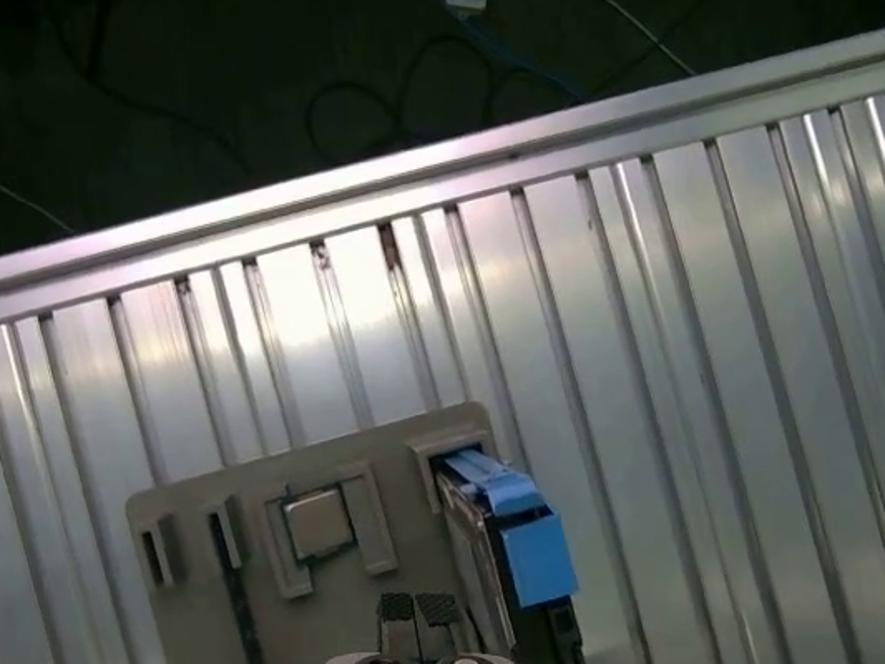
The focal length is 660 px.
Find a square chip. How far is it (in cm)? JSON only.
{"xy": [317, 525], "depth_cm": 35.6}
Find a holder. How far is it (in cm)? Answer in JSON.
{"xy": [183, 588], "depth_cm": 36.1}
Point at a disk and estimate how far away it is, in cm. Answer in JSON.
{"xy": [507, 528], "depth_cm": 21.8}
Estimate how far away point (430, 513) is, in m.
0.365
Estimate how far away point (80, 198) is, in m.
1.204
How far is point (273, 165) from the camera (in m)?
1.216
